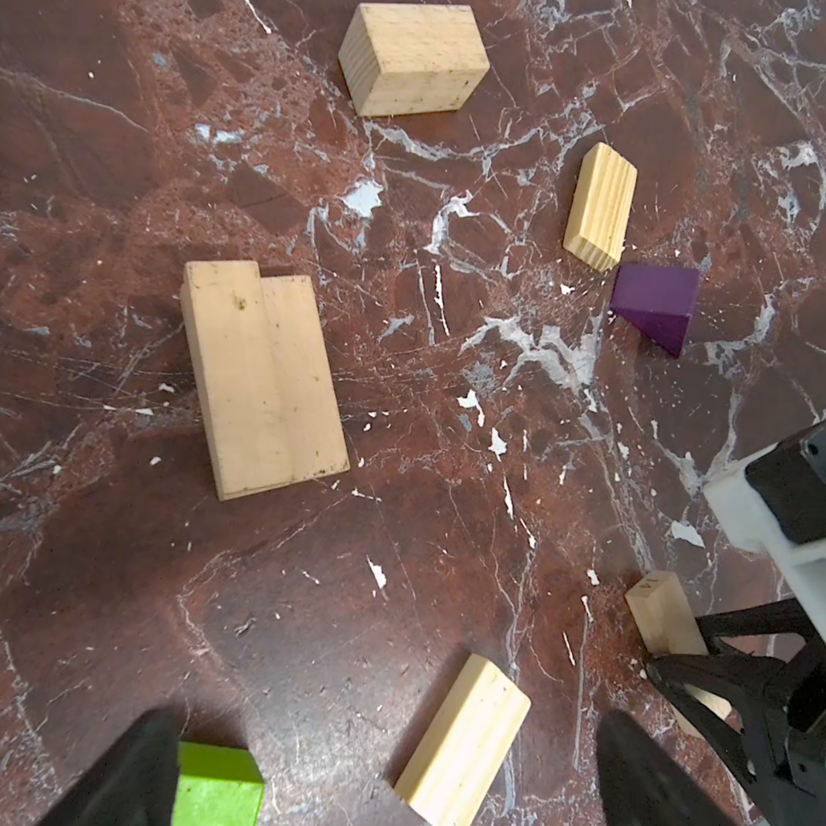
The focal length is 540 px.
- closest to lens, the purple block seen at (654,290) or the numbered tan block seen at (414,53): The numbered tan block.
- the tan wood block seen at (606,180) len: 6.4 cm.
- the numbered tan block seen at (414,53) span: 6.9 cm.
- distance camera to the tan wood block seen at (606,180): 29.8 cm.
